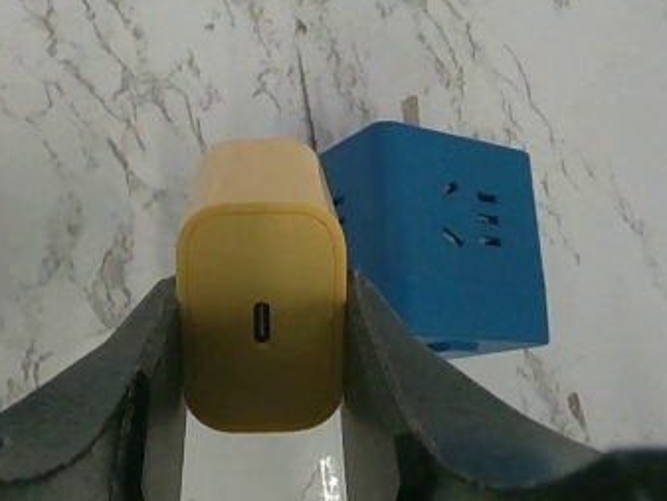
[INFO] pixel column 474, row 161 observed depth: 0.225 meters.
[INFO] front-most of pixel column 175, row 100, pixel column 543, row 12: Pixel column 175, row 100.
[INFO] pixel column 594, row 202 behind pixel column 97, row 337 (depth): 0.135 meters.
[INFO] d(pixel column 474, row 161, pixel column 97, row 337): 0.117 meters.
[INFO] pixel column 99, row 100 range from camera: 0.228 meters.
